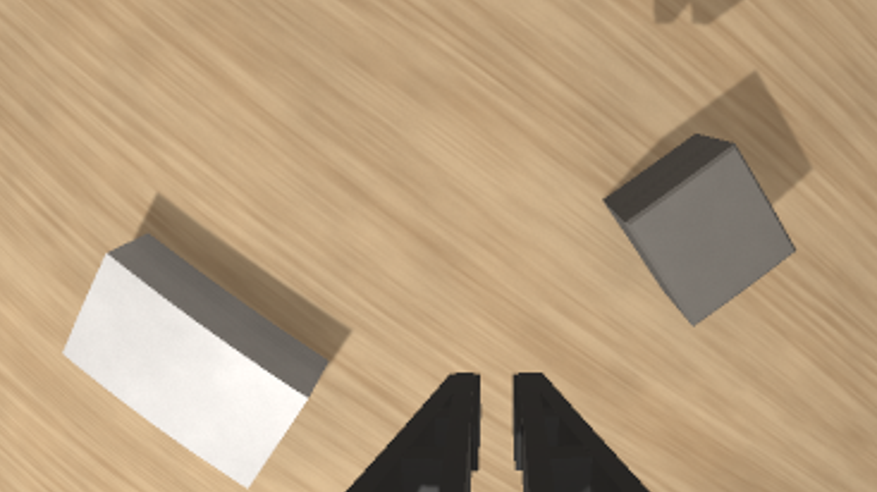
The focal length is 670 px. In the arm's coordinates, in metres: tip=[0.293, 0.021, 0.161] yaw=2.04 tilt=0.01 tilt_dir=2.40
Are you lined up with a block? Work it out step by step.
Block: pixel (701, 225)
Where the gripper would land: (490, 230)
Offset right in the image ≈ 0.068 m
Offset up in the image ≈ 0.009 m
Image right, in the arm's axes = (cos(yaw), sin(yaw)) = (cos(2.04), sin(2.04)) = (-0.452, 0.892)
Image up, in the arm's axes = (-sin(yaw), cos(yaw)) = (-0.892, -0.452)
Move = offset right × image right + offset up × image up = 0.068 × (-0.452, 0.892) + 0.009 × (-0.892, -0.452) = (-0.039, 0.057) m
New position = tip + move = (0.293, 0.021) + (-0.039, 0.057) = (0.254, 0.078) m
Distance to move = √((-0.039)² + 0.057²) = 0.069 m
Lined up (within 0.02 m)? 0.069 ≥ 0.02, so no
